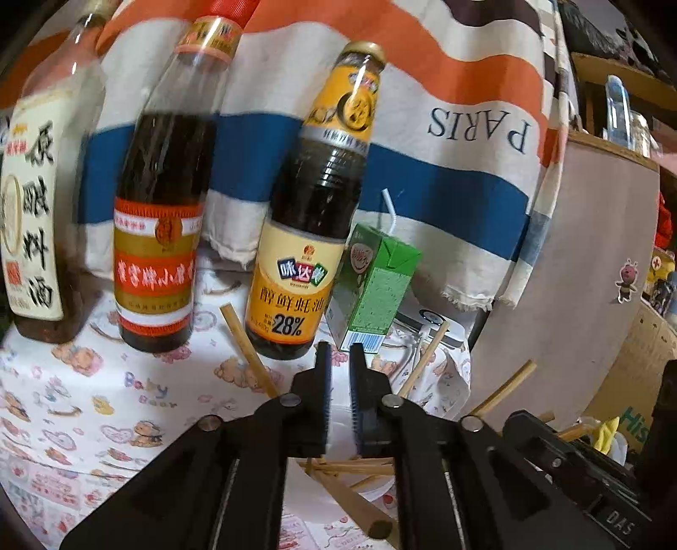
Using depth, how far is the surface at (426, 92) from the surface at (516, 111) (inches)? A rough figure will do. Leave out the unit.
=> 4
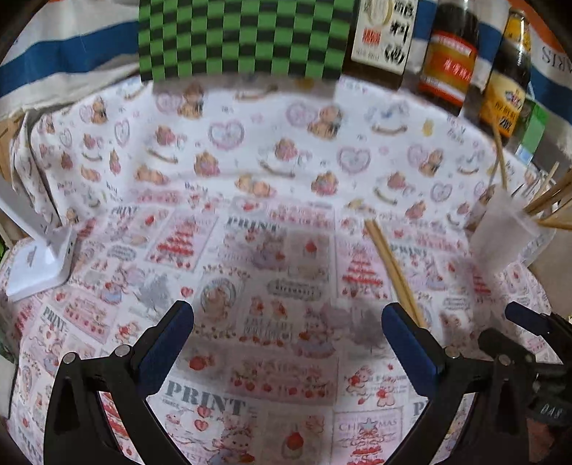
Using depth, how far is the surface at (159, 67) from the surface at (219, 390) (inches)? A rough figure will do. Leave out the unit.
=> 10
